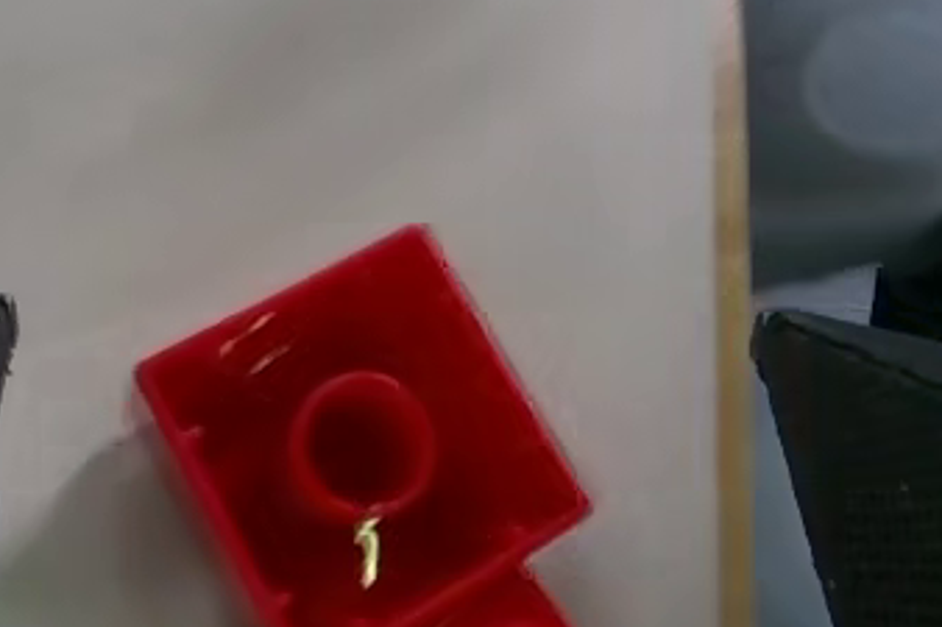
Q: Would you mind estimating how wide the red block at (349, 419) is in mm? Leave out the unit.
A: 32
